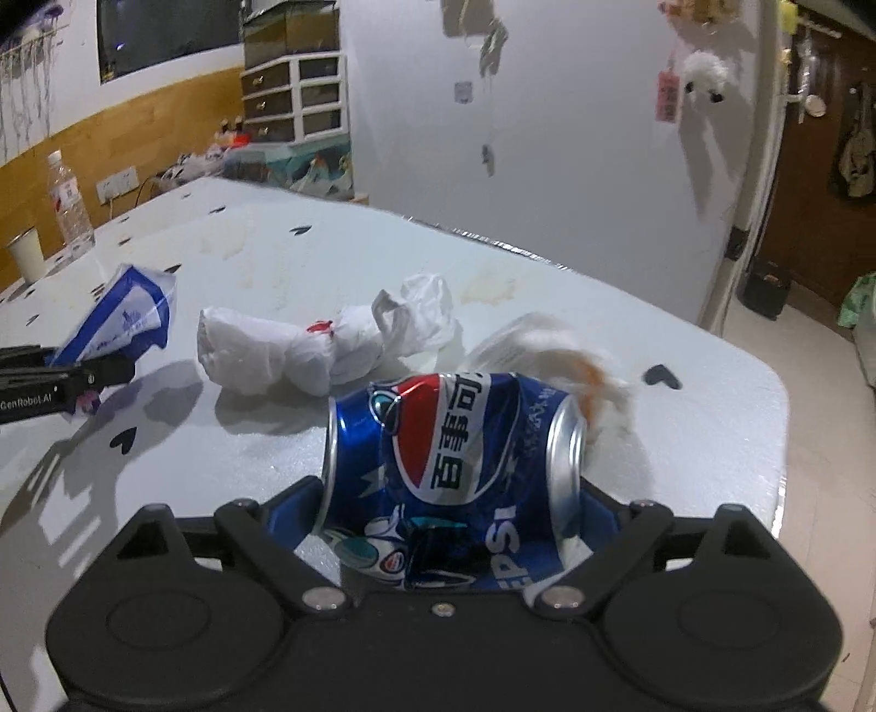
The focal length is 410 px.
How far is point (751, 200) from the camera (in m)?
0.58
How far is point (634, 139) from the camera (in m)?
0.65
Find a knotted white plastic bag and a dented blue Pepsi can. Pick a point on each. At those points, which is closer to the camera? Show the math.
Knotted white plastic bag: at (296, 345), depth ≈ 21.5 cm
Dented blue Pepsi can: at (455, 455), depth ≈ 11.4 cm
Compare the depths: 11.4 < 21.5
Answer: dented blue Pepsi can
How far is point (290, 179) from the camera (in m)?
1.08
